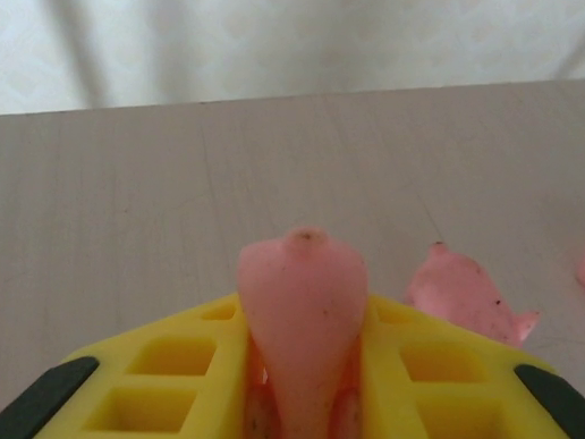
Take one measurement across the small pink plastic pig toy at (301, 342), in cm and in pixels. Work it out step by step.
Physical span ≈ 1.7 cm
Edge pixels: (260, 354), (360, 326)
Span in pixels = sqrt((360 - 260)^2 + (354 - 326)^2) = 104 px
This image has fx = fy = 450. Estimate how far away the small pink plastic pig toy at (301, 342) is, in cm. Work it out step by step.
Distance from the camera = focal length * physical span / span in pixels = 450 * 1.7 / 104 = 7.4 cm
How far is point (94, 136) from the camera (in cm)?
18.7
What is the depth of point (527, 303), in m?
0.171
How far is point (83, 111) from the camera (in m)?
0.195
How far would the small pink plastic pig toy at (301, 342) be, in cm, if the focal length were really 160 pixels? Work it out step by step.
Distance from the camera = focal length * physical span / span in pixels = 160 * 1.7 / 104 = 2.6 cm
